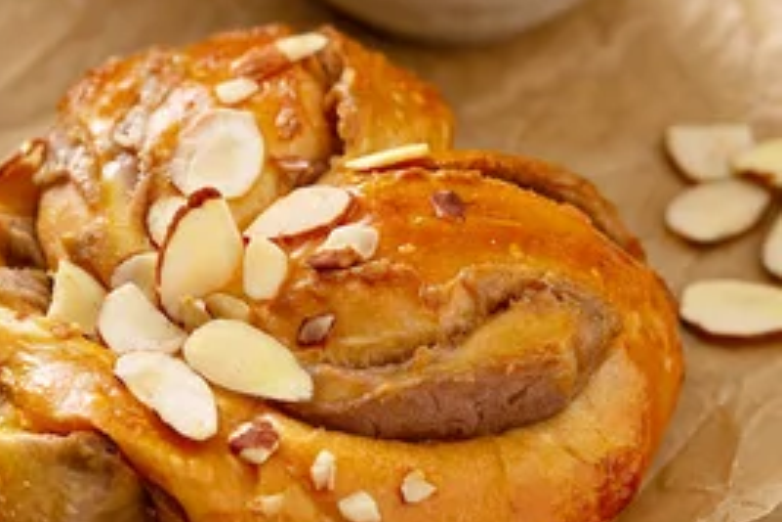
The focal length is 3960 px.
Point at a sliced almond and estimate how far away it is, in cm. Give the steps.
Position in the image: (247, 362)
Edge pixels: (188, 338), (311, 388)
Size in pixels = √((311 - 188)² + (388 - 338)²) = 133 px
Actual size ≈ 1.9 cm
Distance from the camera = focal length · actual size / size in pixels = 3960 · 1.9 / 133 = 56.6 cm
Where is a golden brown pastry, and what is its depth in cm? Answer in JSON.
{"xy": [291, 344], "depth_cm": 56.4}
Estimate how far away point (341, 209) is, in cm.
57.6
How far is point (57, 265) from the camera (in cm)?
58.5
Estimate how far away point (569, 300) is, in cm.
56.9
